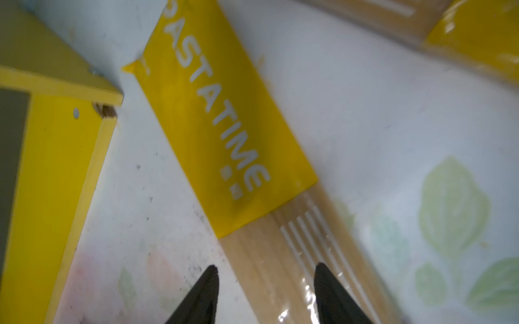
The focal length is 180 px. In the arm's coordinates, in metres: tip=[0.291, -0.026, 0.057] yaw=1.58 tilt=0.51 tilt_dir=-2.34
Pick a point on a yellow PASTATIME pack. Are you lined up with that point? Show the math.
Yellow PASTATIME pack: pixel (224, 134)
Going straight down, the gripper lands at: (284, 233)
Gap right in the image ~ -0.047 m
Gap up in the image ~ 0.069 m
Image right, in the arm's axes = (cos(yaw), sin(yaw)) = (cos(1.58), sin(1.58)) = (-0.009, 1.000)
Image up, in the arm's axes = (-sin(yaw), cos(yaw)) = (-1.000, -0.009)
Move = gap right * image right + gap up * image up = -0.047 * (-0.009, 1.000) + 0.069 * (-1.000, -0.009) = (-0.069, -0.048) m
New position = tip + move = (0.291, -0.026) + (-0.069, -0.048) = (0.222, -0.074) m
Length of the move = sqrt((-0.069)**2 + (-0.048)**2) = 0.084 m
Lined up (within 0.02 m)? 0.084 >= 0.02, so no
